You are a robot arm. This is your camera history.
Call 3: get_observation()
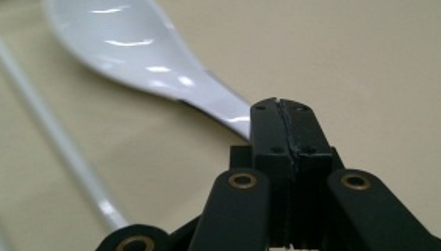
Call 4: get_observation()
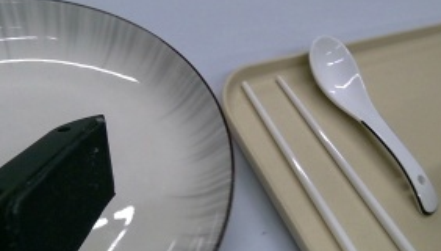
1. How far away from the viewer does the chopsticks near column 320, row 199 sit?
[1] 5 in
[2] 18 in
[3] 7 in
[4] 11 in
3
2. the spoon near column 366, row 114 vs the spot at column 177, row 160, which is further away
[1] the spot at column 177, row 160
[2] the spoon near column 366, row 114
2
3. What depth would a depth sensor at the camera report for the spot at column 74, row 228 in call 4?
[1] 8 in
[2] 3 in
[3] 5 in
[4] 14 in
2
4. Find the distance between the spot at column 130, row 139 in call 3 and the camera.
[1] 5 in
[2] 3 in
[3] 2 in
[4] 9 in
1
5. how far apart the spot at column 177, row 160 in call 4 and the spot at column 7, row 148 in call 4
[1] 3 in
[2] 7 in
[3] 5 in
1
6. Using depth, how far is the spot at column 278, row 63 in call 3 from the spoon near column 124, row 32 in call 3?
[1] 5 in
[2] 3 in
2
